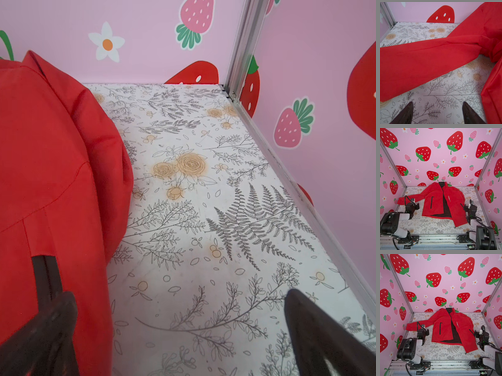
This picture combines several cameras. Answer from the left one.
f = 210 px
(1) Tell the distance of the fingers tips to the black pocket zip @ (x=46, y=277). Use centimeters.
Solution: Close to 12.0 cm.
